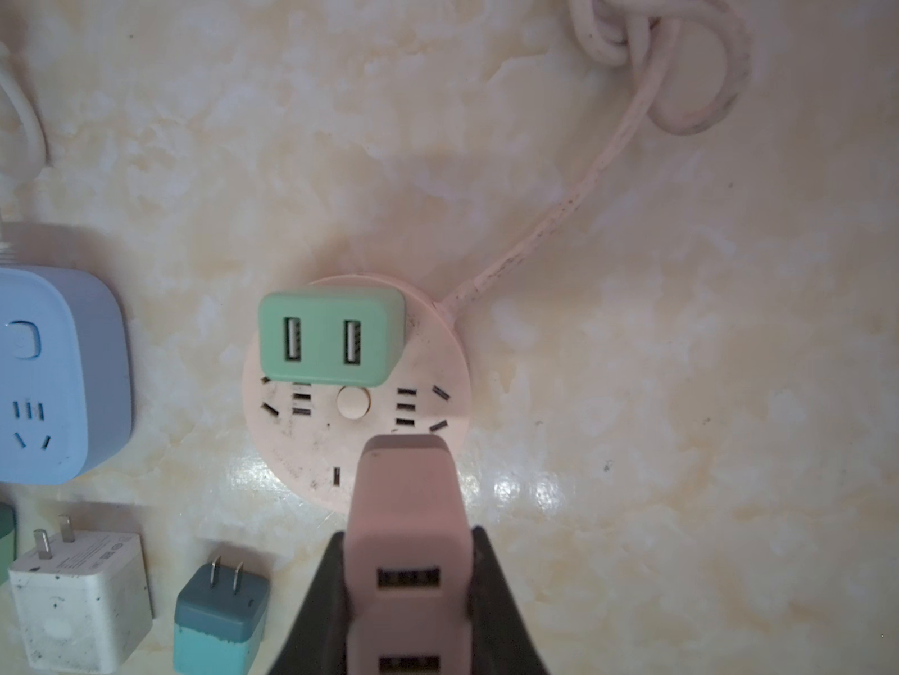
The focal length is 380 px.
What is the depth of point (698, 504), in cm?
18.4
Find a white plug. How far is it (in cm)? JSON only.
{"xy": [81, 596], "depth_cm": 18.9}
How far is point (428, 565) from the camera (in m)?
0.072
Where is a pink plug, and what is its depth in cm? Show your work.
Pixel: (407, 547)
Opposite edges: (344, 554), (472, 554)
Size in the image = 472 - 344 = 128 px
Real size ≈ 2.5 cm
Depth = focal length · real size / size in the image = 380 · 2.5 / 128 = 7.4 cm
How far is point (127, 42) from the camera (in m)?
0.174
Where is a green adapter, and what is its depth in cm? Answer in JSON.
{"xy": [332, 331], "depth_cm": 11.0}
